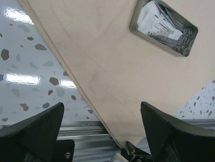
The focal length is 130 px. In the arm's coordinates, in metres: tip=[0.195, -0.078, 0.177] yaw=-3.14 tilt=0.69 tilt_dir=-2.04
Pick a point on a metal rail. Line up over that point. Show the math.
Metal rail: at (84, 133)
Spot straight below the gripper: (79, 76)
Error right in the picture ≈ 0.007 m
Error up in the picture ≈ -0.151 m
Picture right, in the arm's axes = (cos(yaw), sin(yaw)) = (cos(-3.14), sin(-3.14)) = (-1.000, -0.002)
Picture up, in the arm's axes = (-sin(yaw), cos(yaw)) = (0.002, -1.000)
Move = error right × picture right + error up × picture up = 0.007 × (-1.000, -0.002) + (-0.151) × (0.002, -1.000) = (-0.007, 0.151) m
Goal = tip + move = (0.195, -0.078) + (-0.007, 0.151) = (0.188, 0.073) m
Length of the move = √((-0.007)² + 0.151²) = 0.151 m
Lined up already (within 0.02 m)? 0.151 ≥ 0.02, so no
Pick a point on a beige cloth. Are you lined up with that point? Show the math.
Beige cloth: at (111, 67)
Spot straight below the gripper: (79, 76)
Error right in the picture ≈ 0.077 m
Error up in the picture ≈ 0.018 m
Picture right, in the arm's axes = (cos(yaw), sin(yaw)) = (cos(-3.14), sin(-3.14)) = (-1.000, -0.002)
Picture up, in the arm's axes = (-sin(yaw), cos(yaw)) = (0.002, -1.000)
Move = error right × picture right + error up × picture up = 0.077 × (-1.000, -0.002) + 0.018 × (0.002, -1.000) = (-0.077, -0.018) m
Goal = tip + move = (0.195, -0.078) + (-0.077, -0.018) = (0.118, -0.096) m
Length of the move = √((-0.077)² + (-0.018)²) = 0.079 m
Lined up (within 0.02 m)? 0.079 ≥ 0.02, so no
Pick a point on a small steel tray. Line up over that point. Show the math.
Small steel tray: at (153, 41)
Spot straight below the gripper: (79, 76)
Error right in the picture ≈ 0.189 m
Error up in the picture ≈ 0.083 m
Picture right, in the arm's axes = (cos(yaw), sin(yaw)) = (cos(-3.14), sin(-3.14)) = (-1.000, -0.002)
Picture up, in the arm's axes = (-sin(yaw), cos(yaw)) = (0.002, -1.000)
Move = error right × picture right + error up × picture up = 0.189 × (-1.000, -0.002) + 0.083 × (0.002, -1.000) = (-0.189, -0.083) m
Goal = tip + move = (0.195, -0.078) + (-0.189, -0.083) = (0.006, -0.161) m
Length of the move = √((-0.189)² + (-0.083)²) = 0.206 m
Lined up already (within 0.02 m)? 0.206 ≥ 0.02, so no
